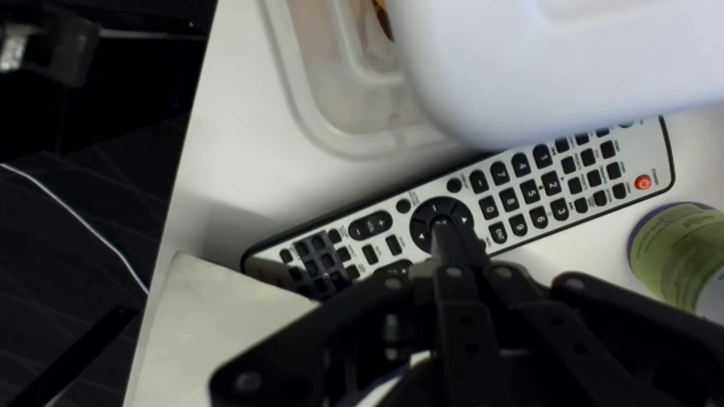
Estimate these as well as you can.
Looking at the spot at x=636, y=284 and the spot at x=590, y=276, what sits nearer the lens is the spot at x=590, y=276.
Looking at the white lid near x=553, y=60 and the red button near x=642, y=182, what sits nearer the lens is the white lid.
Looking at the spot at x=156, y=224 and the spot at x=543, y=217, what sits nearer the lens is the spot at x=543, y=217.
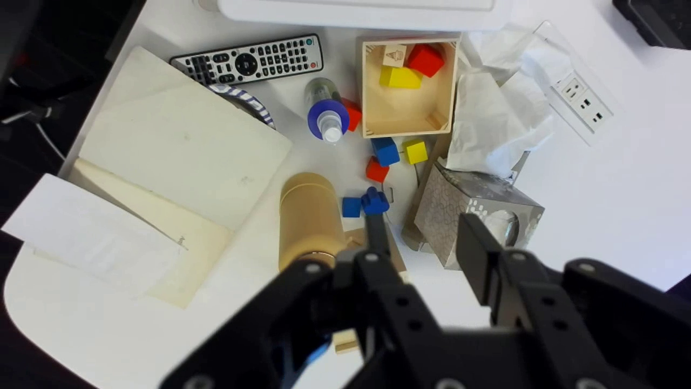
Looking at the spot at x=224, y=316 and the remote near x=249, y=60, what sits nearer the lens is the remote near x=249, y=60.
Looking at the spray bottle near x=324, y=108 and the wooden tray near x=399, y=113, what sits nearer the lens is the spray bottle.
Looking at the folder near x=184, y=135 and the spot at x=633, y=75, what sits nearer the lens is the folder near x=184, y=135.
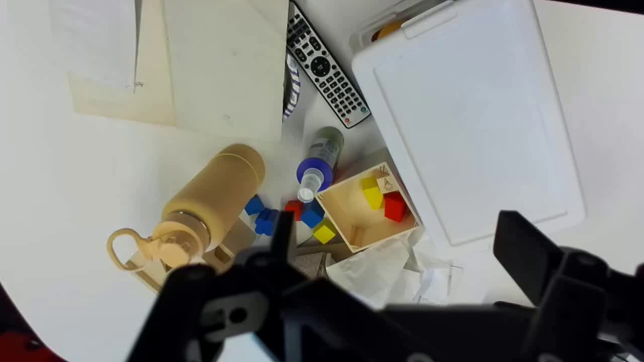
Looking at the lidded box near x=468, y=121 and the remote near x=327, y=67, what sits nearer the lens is the lidded box.
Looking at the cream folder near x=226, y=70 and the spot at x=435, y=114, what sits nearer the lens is the spot at x=435, y=114.
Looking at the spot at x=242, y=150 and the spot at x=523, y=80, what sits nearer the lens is the spot at x=523, y=80.
